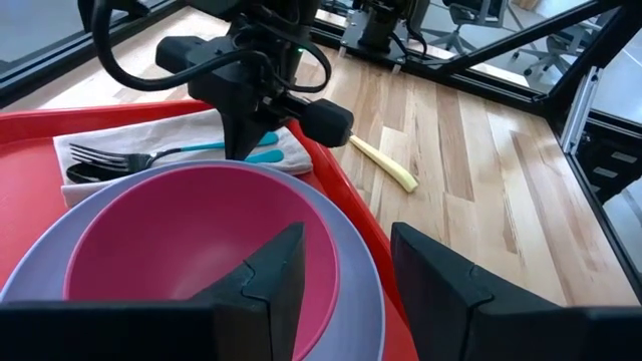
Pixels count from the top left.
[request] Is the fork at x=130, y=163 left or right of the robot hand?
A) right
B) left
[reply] B
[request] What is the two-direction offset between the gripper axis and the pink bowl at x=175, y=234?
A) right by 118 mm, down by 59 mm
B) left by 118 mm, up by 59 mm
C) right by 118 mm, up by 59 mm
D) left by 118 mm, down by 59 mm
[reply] D
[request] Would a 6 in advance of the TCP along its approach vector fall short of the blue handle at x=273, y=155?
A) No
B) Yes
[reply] B
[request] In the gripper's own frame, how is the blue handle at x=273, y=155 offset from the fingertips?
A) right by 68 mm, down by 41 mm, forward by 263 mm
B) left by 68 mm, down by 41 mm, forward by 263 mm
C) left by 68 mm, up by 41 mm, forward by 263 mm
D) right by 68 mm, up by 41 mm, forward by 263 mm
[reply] B
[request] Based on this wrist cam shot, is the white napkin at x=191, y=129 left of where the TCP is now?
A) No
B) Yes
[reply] B
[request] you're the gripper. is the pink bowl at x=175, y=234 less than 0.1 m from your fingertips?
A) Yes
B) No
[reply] B
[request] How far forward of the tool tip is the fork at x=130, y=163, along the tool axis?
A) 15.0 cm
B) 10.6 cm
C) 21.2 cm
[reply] C
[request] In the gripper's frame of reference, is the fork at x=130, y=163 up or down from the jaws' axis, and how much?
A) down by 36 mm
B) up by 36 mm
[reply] A
